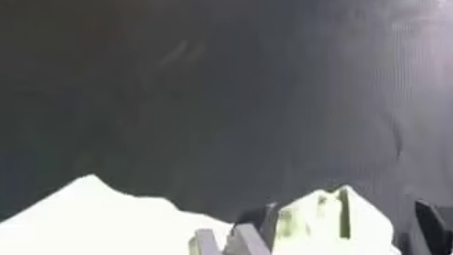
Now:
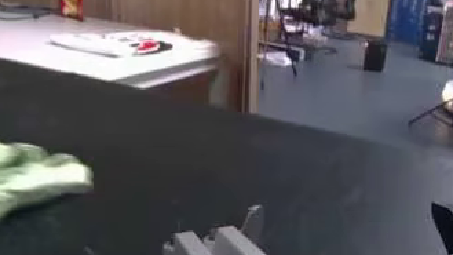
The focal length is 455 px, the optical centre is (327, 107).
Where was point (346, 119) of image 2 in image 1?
out of view
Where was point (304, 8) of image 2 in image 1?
out of view
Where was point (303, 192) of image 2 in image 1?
[109, 58]
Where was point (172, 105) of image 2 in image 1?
out of view
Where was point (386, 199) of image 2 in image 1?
[219, 51]
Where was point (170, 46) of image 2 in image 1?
out of view
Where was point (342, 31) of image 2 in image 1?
out of view
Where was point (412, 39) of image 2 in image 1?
out of view
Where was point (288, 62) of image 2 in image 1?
out of view
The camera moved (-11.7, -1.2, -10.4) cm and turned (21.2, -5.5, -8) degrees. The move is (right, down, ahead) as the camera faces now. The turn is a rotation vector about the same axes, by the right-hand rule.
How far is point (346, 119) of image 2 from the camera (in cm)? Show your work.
Match in image 1: out of view, so can't triangulate
Depth ≈ 339.9 cm
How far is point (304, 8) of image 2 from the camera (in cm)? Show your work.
Match in image 1: out of view, so can't triangulate
Depth ≈ 642.7 cm
